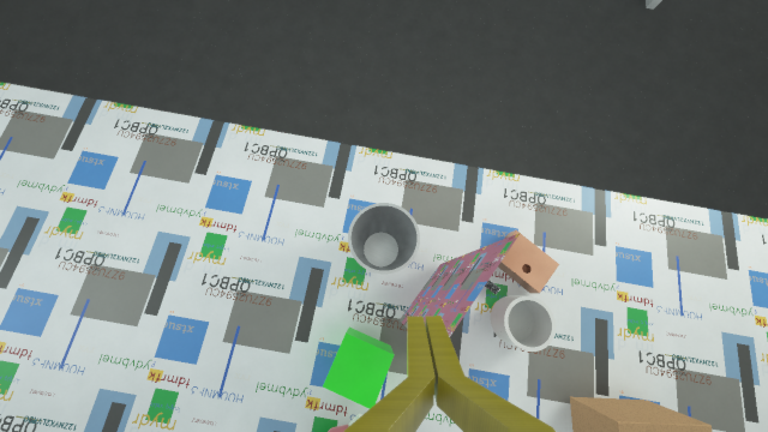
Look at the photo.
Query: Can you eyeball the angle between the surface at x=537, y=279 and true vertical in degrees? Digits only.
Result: 90
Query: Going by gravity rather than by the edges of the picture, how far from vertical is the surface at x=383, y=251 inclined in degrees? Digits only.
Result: 90
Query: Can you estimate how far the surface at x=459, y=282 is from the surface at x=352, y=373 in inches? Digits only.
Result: 6
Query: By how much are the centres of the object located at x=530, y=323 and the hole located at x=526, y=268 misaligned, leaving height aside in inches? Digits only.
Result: 2
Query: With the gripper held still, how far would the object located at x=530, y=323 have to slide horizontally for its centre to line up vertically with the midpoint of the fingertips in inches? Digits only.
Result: 6
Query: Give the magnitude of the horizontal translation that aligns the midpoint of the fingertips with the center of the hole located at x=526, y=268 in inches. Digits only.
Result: 6
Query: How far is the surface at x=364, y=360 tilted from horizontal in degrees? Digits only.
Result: 0
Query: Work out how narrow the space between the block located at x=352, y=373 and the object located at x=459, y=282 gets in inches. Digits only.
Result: 1
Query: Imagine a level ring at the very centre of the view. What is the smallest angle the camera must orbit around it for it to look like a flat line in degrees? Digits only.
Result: 76
